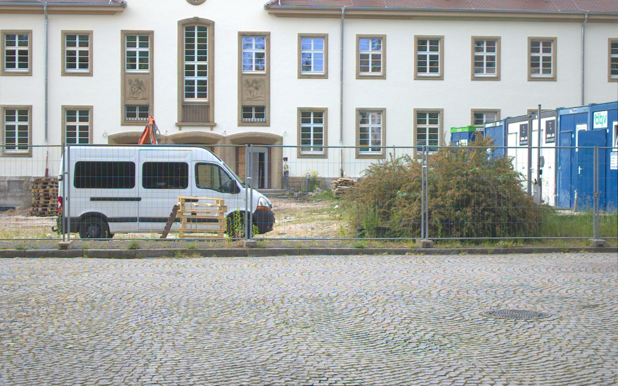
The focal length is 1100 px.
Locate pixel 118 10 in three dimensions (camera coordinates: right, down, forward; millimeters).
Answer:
(-9315, -8801, 54676)

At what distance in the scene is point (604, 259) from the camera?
19098mm

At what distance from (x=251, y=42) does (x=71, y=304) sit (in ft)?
145

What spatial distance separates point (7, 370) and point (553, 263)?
11.0m

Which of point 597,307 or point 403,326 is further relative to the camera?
point 597,307

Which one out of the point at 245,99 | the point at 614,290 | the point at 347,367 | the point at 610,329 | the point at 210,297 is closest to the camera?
the point at 347,367

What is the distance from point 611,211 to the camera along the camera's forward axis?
949 inches

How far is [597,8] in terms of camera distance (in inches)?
2213

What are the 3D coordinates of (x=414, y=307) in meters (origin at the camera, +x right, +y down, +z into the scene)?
(1.18, 1.30, 12.11)

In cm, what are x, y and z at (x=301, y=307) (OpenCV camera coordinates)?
(-6, 129, 1212)

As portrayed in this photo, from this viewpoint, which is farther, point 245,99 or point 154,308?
point 245,99

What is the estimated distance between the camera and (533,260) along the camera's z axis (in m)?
18.2

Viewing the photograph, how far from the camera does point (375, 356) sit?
9.12 metres

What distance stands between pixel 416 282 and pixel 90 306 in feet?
15.0

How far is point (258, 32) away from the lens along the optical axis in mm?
55436

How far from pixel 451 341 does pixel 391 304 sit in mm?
2484

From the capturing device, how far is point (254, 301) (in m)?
12.7

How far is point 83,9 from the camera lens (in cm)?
5452

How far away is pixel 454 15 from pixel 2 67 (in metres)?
22.8

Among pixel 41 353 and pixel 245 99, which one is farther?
pixel 245 99

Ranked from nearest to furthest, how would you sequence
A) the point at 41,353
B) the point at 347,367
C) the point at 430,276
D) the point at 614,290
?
the point at 347,367 < the point at 41,353 < the point at 614,290 < the point at 430,276

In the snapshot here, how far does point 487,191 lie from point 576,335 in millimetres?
12724

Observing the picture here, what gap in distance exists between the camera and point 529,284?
14454 mm
